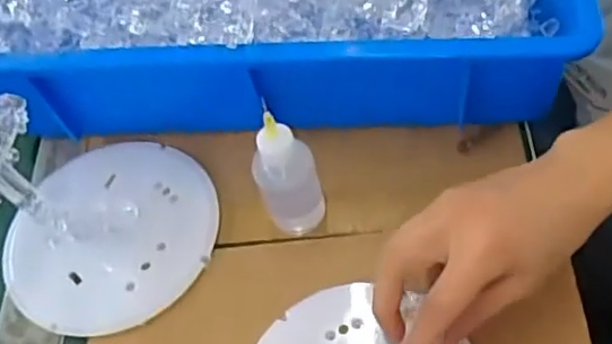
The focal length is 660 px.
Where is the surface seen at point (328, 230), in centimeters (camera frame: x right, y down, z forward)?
(1.5, 3.8, 42.4)

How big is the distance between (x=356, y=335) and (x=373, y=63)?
15.4 centimetres

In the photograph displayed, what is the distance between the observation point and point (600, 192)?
328 mm

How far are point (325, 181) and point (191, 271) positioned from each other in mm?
103

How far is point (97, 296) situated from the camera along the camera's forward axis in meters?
0.411

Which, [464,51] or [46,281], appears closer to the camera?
[464,51]

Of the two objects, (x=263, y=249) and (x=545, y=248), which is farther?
(x=263, y=249)

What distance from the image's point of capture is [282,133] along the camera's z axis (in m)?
0.351

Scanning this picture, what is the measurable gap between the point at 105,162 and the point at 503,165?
26.4cm

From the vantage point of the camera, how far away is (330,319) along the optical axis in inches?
14.86

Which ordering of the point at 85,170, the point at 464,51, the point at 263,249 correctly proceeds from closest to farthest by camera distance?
the point at 464,51 → the point at 263,249 → the point at 85,170

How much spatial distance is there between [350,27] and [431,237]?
142 mm

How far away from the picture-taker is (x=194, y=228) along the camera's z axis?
1.388ft

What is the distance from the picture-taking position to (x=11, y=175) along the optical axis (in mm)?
387

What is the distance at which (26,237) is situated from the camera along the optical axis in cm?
43.3

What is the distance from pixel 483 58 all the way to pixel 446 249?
118 mm

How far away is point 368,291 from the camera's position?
38.0cm

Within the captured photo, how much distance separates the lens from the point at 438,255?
311mm

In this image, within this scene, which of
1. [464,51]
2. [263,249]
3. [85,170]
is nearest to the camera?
[464,51]

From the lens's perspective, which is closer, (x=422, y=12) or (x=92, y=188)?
(x=422, y=12)

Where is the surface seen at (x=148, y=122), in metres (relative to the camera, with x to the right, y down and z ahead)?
(-0.104, -0.034, 0.463)

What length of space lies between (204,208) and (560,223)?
0.724 ft

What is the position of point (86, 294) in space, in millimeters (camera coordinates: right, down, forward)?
(-128, 73, 412)
